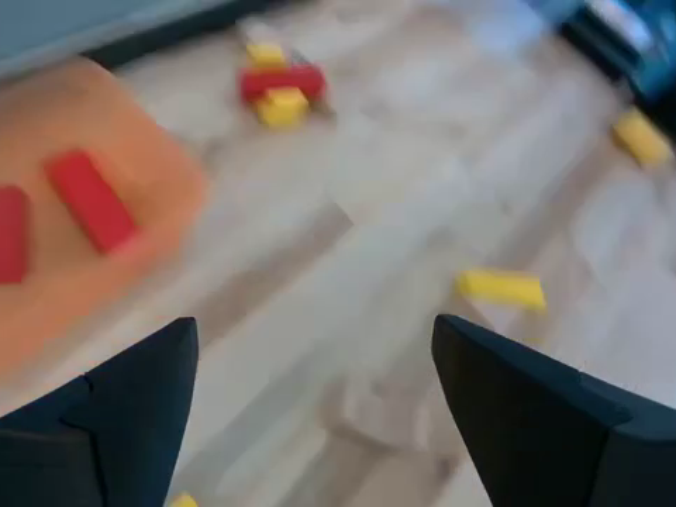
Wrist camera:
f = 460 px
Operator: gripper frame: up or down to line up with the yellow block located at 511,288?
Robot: down
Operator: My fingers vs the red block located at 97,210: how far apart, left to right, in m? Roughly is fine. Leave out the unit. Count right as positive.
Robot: -0.13
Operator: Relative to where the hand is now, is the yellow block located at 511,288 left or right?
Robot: right
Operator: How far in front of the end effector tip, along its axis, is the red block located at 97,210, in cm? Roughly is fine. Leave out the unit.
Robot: 20
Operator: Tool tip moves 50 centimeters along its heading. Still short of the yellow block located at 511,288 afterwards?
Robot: No.
